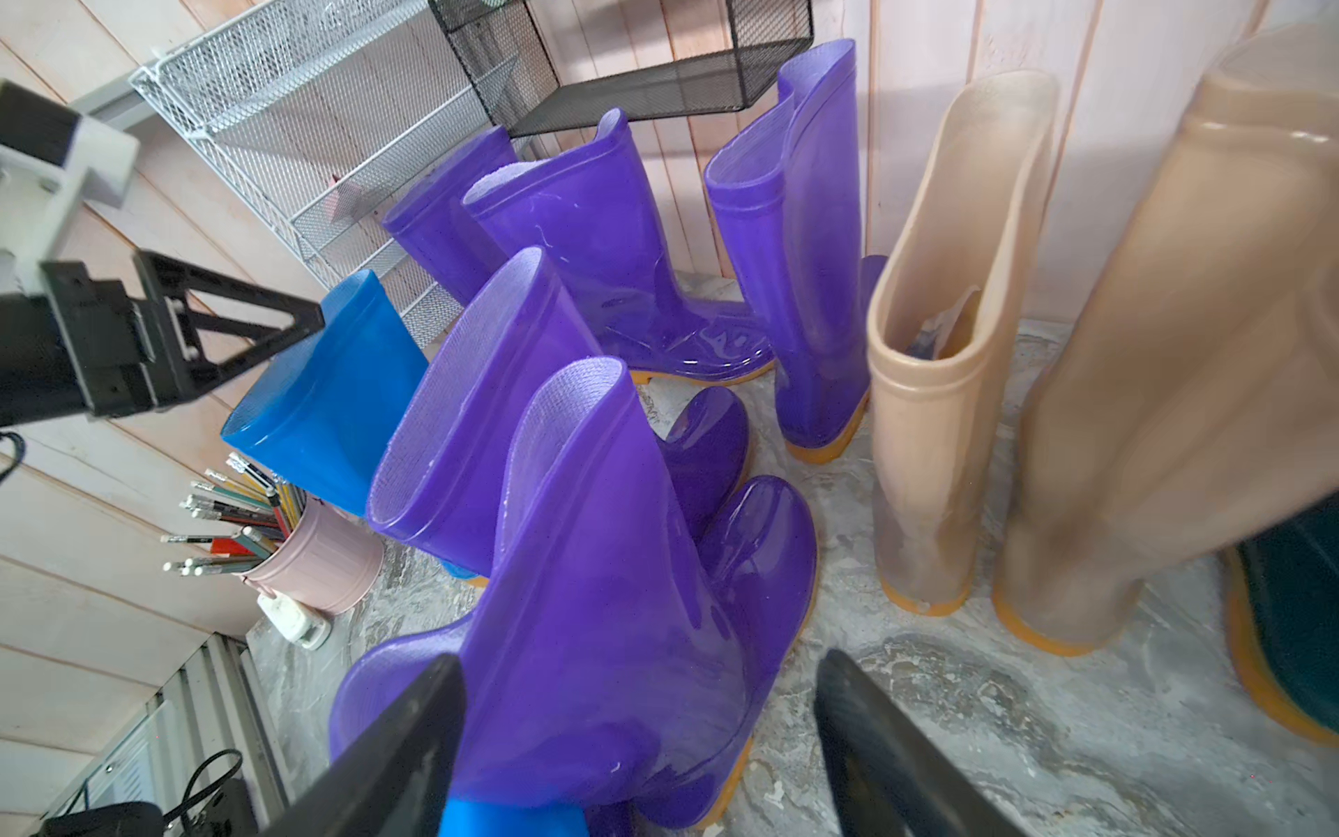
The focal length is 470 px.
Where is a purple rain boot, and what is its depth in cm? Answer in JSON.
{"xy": [783, 176], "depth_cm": 24.4}
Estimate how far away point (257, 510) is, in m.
0.481
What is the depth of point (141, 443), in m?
0.482
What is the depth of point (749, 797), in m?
0.310
